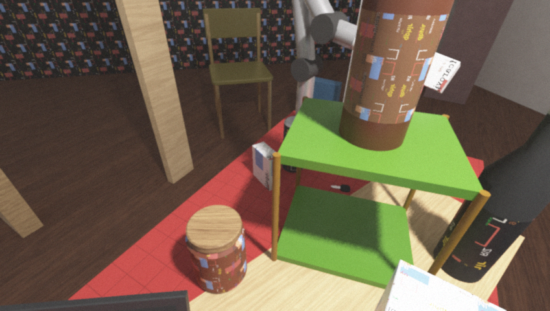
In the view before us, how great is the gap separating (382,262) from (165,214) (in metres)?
1.272

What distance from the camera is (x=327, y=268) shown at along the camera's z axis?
1.418 feet

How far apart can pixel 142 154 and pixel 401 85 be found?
1.930m

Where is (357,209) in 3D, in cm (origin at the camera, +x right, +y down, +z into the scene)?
(16.7, 11.0, 53.8)

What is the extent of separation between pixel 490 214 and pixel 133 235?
1428 millimetres

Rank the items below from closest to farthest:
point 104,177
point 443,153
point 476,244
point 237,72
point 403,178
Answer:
point 403,178 → point 443,153 → point 476,244 → point 104,177 → point 237,72

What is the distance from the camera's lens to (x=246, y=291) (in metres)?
0.413

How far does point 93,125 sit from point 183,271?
7.469 feet

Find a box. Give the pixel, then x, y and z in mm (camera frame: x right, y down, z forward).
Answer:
(263, 164), at (-25, 19, 576)

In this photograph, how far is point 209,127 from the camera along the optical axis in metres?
2.211

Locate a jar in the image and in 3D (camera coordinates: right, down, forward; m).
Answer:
(217, 248), at (-0.075, 0.122, 0.345)

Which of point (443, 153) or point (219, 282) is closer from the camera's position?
point (443, 153)

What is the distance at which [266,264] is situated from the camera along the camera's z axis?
0.451 meters

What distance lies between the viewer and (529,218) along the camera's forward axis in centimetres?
33.9

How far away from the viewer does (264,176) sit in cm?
59.4

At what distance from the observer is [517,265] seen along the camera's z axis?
48.19 inches

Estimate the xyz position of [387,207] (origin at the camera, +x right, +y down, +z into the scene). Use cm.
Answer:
(23.3, 10.7, 54.5)

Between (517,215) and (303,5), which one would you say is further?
(303,5)

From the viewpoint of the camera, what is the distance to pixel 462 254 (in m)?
0.408
